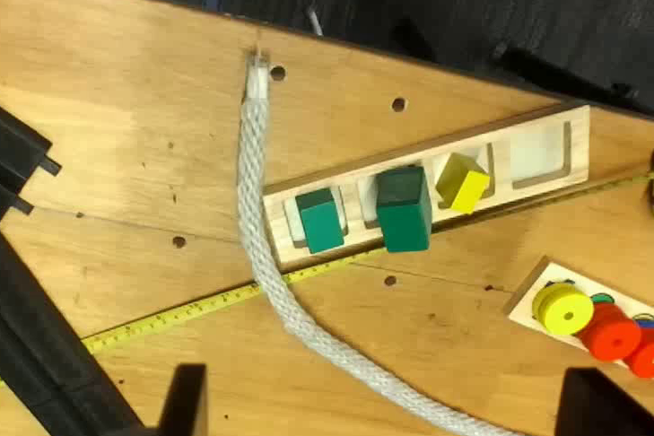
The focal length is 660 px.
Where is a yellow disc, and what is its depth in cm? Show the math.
Position in the image: (564, 306)
Edge pixels: (543, 289), (582, 327)
Size in the image = √((582 - 543)² + (327 - 289)²) = 54 px
True size ≈ 4.2 cm
Depth = focal length · true size / size in the image = 660 · 4.2 / 54 = 51.3 cm
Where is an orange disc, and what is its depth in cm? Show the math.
Position in the image: (612, 333)
Edge pixels: (591, 353), (625, 316)
Size in the image = √((625 - 591)² + (353 - 316)²) = 50 px
True size ≈ 3.7 cm
Depth = focal length · true size / size in the image = 660 · 3.7 / 50 = 48.8 cm
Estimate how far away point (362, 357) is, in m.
0.515
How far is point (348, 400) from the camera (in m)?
0.549
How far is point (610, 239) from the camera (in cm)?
48.0
